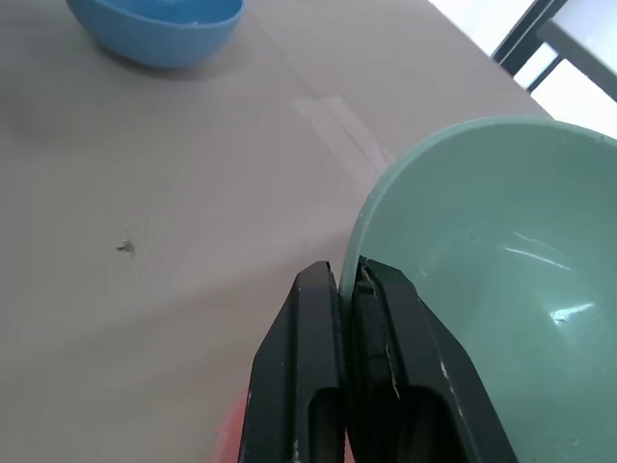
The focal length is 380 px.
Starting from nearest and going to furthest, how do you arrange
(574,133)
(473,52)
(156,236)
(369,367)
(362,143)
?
(369,367), (574,133), (156,236), (362,143), (473,52)

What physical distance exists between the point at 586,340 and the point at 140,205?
231 mm

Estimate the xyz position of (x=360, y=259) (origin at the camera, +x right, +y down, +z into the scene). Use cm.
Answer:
(1.3, 0.6, 8.6)

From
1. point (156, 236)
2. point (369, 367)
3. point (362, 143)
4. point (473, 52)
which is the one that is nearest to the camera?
point (369, 367)

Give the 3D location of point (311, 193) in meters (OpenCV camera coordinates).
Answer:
(0.007, -0.029, 0.294)

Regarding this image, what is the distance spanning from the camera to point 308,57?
404 mm

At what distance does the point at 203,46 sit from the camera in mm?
271

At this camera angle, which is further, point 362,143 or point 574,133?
point 362,143

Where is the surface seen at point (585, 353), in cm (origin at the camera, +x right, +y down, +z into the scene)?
(10.1, 4.4, 13.5)

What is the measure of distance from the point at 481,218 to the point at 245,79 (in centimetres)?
27.0

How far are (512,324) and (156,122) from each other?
9.95 inches

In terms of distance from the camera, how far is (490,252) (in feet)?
0.448

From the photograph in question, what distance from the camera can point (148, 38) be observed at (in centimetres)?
24.6

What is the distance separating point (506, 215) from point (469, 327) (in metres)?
0.042

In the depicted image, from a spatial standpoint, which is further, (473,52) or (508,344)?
(473,52)

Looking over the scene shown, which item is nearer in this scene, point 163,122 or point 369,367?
point 369,367

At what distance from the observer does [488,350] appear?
0.131 m

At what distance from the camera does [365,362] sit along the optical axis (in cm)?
6.4

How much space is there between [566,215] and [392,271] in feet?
0.306

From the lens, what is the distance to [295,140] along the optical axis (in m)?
0.322

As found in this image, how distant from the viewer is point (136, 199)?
233 millimetres

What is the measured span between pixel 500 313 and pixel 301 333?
0.328 ft

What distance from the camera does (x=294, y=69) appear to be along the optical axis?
0.380 meters
